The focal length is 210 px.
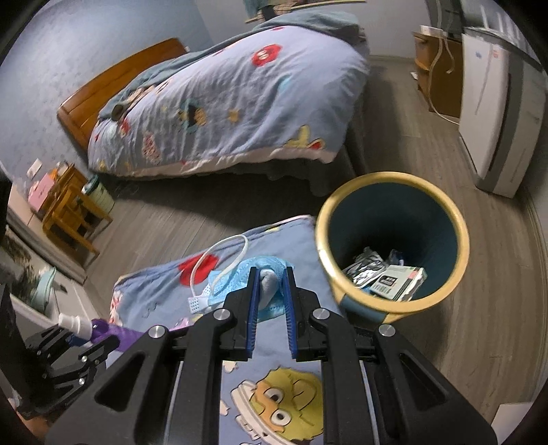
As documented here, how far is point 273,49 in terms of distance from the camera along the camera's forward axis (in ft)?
1.151

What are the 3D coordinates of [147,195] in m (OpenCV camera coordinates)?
(-0.777, -0.180, 1.150)

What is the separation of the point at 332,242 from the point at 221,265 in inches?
8.06

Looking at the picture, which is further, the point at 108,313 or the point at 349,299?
the point at 108,313

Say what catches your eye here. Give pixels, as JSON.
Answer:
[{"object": "bin", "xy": [461, 219]}]

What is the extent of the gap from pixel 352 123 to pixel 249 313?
1.559ft

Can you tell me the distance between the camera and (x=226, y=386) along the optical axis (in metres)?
0.242

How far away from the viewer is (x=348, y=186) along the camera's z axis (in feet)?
1.181

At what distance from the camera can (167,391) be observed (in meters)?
0.050

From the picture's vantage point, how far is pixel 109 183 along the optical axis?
140.1 cm

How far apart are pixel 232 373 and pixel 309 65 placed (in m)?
0.522

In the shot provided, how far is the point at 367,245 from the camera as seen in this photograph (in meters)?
0.466

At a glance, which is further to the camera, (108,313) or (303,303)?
(108,313)

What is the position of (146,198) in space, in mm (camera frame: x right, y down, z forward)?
(-772, -163, 1135)

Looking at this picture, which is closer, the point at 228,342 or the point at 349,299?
the point at 228,342

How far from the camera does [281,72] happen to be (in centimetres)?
33.1

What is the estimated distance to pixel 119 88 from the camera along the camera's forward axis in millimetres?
1337

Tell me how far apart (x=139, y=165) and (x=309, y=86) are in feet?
3.081
